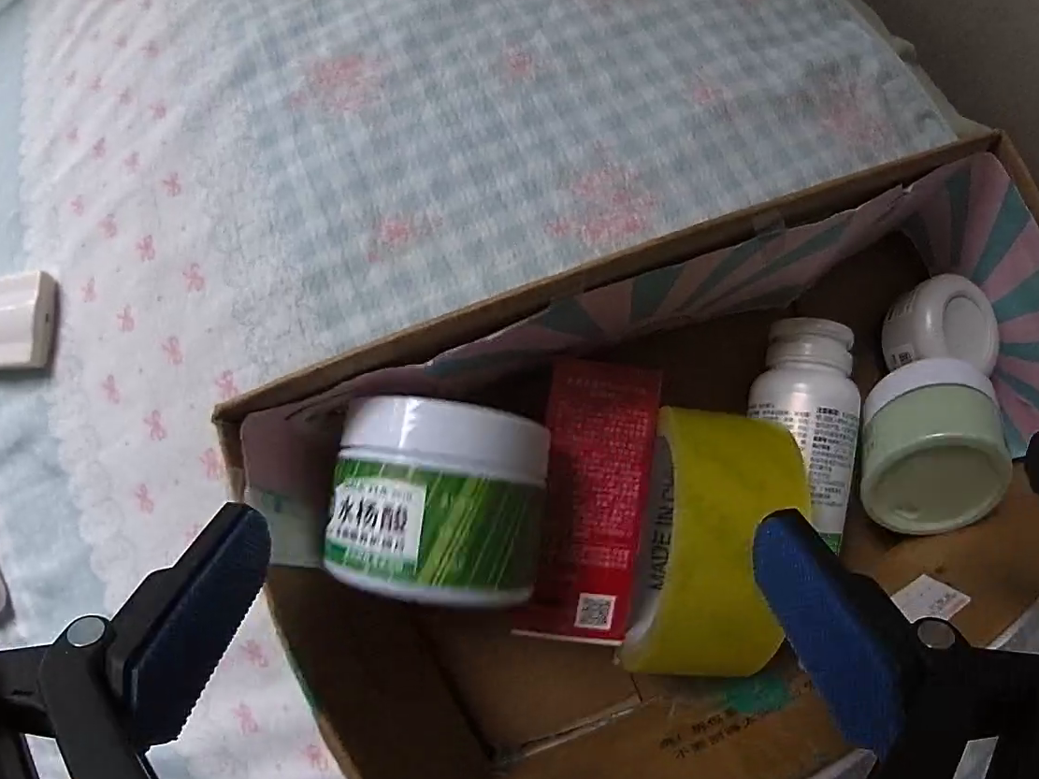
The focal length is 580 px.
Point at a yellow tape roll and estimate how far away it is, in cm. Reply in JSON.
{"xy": [720, 542], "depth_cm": 15.0}
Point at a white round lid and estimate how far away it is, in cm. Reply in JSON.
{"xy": [945, 327], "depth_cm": 19.7}
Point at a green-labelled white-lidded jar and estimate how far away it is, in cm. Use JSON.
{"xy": [435, 505], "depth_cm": 15.7}
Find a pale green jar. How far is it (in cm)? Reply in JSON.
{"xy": [930, 444], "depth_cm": 18.0}
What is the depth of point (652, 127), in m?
0.270
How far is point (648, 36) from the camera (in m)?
0.282
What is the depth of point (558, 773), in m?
0.175
